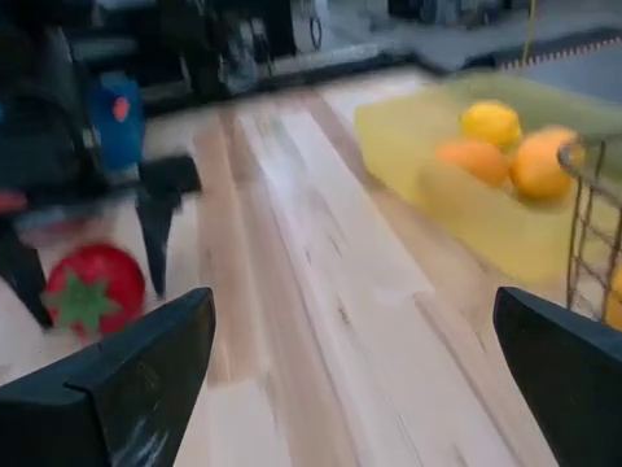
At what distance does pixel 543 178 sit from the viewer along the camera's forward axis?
0.36m

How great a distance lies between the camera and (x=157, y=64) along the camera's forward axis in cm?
97.6

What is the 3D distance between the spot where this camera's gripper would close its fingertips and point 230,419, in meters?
0.18

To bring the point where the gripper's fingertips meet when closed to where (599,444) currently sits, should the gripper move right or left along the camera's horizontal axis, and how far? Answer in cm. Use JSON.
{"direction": "right", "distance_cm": 3.8}

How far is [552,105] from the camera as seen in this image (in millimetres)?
418

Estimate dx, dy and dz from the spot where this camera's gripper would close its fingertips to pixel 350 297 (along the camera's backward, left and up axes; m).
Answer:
(-0.209, -0.018, -0.029)

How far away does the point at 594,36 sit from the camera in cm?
356.1

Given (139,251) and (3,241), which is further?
(139,251)

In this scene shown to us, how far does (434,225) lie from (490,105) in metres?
0.18

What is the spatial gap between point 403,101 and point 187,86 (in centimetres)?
51.3

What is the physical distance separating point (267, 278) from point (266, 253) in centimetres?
3.4

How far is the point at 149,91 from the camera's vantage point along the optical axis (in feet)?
2.56

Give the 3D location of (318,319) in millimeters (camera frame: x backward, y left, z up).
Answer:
(-304, -5, -62)

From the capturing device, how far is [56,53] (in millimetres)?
300

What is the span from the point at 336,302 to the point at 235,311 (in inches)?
3.06

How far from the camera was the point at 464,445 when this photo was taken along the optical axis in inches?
8.66

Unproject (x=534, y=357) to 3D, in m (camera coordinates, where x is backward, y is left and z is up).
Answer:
(-0.088, -0.048, -0.026)

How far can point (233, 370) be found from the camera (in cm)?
27.8

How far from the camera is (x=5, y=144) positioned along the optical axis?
241 mm

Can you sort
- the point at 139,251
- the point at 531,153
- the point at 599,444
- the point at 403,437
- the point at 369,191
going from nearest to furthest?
the point at 599,444
the point at 403,437
the point at 531,153
the point at 139,251
the point at 369,191

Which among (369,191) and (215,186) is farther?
(215,186)

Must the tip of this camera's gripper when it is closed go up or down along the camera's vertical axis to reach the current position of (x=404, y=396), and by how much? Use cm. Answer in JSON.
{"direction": "down", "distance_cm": 7.7}

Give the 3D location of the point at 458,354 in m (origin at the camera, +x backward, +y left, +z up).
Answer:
(-0.266, -0.094, -0.078)

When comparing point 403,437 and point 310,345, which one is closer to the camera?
point 403,437

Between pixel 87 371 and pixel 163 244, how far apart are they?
0.27 m

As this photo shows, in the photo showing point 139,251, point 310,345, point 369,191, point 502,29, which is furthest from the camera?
point 502,29

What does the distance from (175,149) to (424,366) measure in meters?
0.47
